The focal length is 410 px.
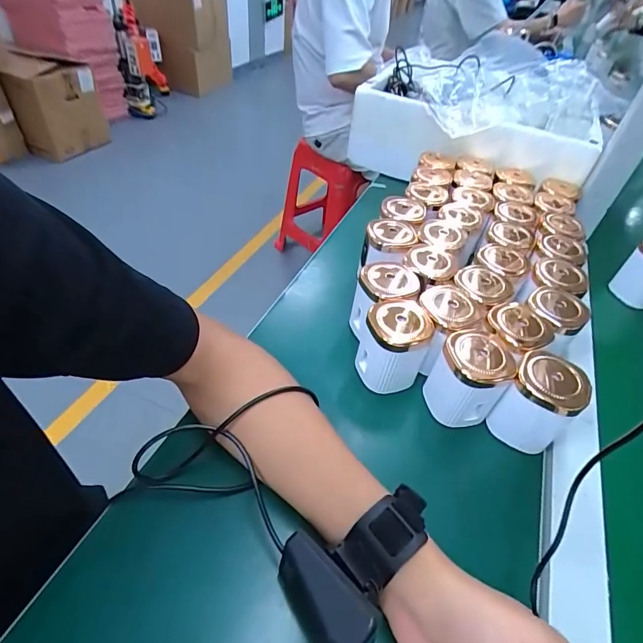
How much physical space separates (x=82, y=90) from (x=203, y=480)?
7.559 ft

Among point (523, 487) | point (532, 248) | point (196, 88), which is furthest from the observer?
point (196, 88)

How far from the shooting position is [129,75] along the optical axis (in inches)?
90.03

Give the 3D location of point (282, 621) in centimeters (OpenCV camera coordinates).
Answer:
(-2.6, 20.3, 27.5)

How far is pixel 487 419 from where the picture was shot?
0.36m

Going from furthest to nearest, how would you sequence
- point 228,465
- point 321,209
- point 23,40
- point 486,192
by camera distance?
point 23,40
point 321,209
point 486,192
point 228,465

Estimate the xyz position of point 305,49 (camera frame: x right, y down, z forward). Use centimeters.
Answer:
(-4.3, -73.1, 108.5)

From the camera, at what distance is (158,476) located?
11.92 inches

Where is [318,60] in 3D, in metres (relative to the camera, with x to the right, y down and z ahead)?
(-0.007, -0.699, 1.082)

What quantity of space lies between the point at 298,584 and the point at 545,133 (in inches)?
25.46

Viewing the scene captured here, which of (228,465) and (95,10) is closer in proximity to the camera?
(228,465)

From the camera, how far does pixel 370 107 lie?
2.225ft

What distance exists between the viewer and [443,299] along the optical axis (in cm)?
38.0

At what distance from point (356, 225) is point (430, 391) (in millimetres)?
337

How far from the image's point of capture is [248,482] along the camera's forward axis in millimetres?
312

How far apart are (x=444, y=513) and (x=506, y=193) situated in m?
0.43

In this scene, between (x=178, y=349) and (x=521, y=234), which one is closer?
(x=178, y=349)

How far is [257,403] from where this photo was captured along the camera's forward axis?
0.29 metres

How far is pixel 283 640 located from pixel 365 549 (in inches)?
3.65

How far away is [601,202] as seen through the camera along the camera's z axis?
578 millimetres

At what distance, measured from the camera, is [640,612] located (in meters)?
0.55

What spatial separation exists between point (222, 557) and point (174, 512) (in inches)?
1.85

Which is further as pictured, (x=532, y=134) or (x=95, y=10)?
(x=95, y=10)
